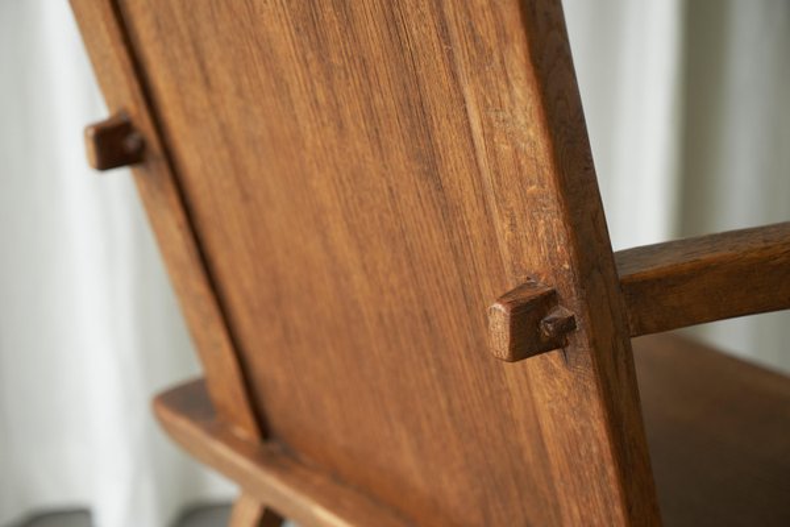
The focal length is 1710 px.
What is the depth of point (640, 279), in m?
0.924
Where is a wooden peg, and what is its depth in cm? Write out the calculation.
Pixel: (528, 322)
Edge pixels: (490, 339), (564, 307)
Size in the image = √((564 − 490)² + (339 − 307)²) = 81 px
Physical size ≈ 4.2 cm
Distance from the camera = focal length × physical size ÷ size in the image = 1710 × 4.2 ÷ 81 = 88.7 cm
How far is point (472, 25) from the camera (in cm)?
85.1
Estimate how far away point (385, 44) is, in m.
0.934
